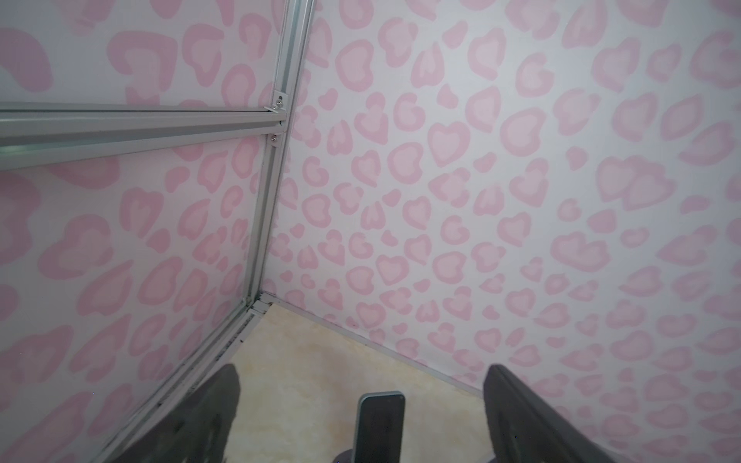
Input: How far to the side of the end effector does the phone at (x=379, y=425) lie? Round it.
Output: Right: 2 centimetres.
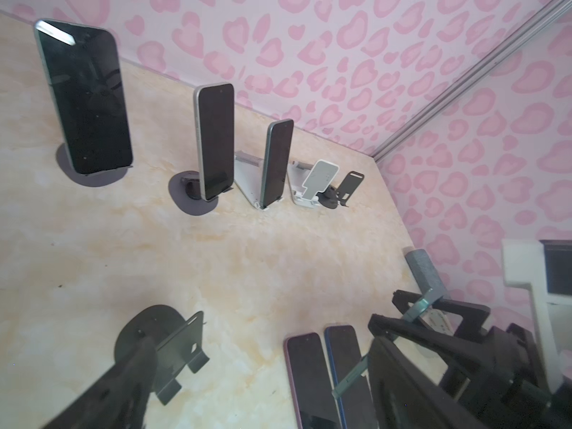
Input: How far to the side of the end effector does the grey round stand at (x=195, y=207) lie? Round it.
Output: Left: 11 centimetres.
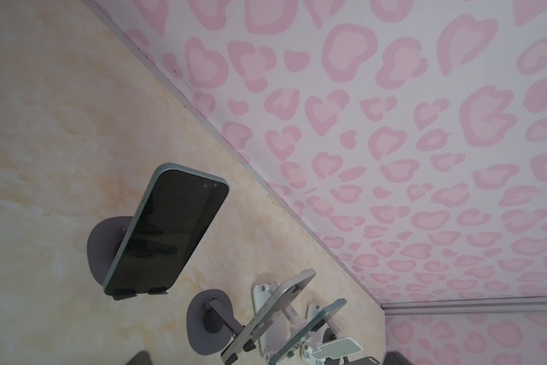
Input: How far to the side of the end effector does the teal phone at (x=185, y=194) lie? Round it.
Output: Left: 7 centimetres.
